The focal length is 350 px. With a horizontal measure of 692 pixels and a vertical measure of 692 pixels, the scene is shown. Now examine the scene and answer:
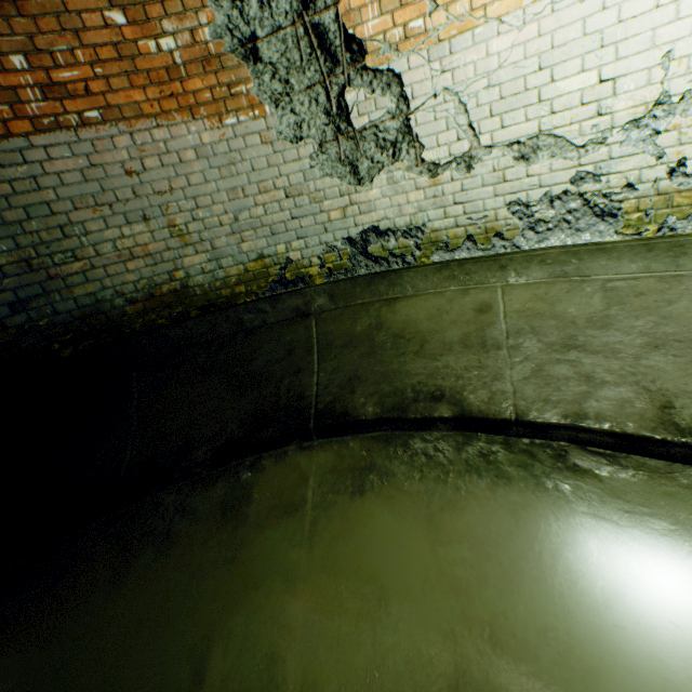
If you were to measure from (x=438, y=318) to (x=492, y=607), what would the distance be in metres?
2.08

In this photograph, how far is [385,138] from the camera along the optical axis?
2.86m

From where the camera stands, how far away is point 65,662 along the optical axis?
1.38 m

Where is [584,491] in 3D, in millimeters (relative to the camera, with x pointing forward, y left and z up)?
(1560, -1075, -656)

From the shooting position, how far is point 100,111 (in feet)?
8.82

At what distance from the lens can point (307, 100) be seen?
2836 millimetres

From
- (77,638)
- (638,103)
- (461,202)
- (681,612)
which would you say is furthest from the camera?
(461,202)

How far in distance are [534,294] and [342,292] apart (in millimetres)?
1658

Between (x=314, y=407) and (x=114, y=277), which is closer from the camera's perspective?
(x=314, y=407)

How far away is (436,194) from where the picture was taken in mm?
2943

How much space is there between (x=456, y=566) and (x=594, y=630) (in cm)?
45

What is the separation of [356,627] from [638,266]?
2.83 m

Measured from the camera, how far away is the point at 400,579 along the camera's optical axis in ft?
4.55

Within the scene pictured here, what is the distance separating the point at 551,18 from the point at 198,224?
9.78 feet

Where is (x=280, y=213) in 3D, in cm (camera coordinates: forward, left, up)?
(321, 61, 123)

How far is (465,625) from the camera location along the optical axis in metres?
1.20

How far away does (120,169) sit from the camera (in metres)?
2.85

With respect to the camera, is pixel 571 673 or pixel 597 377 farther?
pixel 597 377

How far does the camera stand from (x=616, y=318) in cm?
231

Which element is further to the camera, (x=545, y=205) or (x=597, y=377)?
(x=545, y=205)

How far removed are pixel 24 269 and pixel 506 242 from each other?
12.9ft

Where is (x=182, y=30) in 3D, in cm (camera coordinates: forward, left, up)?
(262, 124, 239)

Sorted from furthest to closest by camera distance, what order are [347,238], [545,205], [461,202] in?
[347,238] → [461,202] → [545,205]
